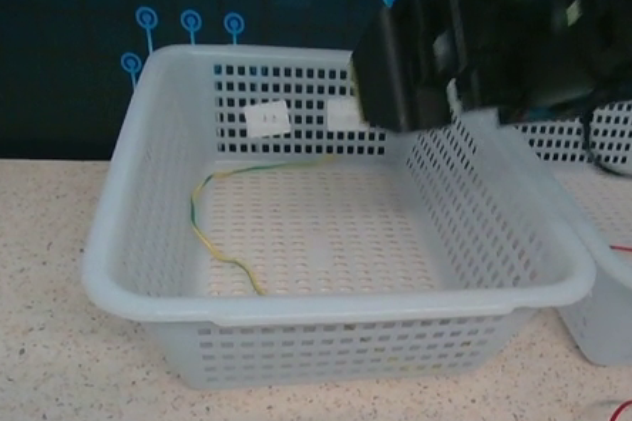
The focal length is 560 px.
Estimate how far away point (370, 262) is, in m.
0.44
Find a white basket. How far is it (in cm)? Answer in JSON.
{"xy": [403, 255], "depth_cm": 45.4}
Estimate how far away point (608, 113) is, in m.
0.58
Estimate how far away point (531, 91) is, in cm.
25.4
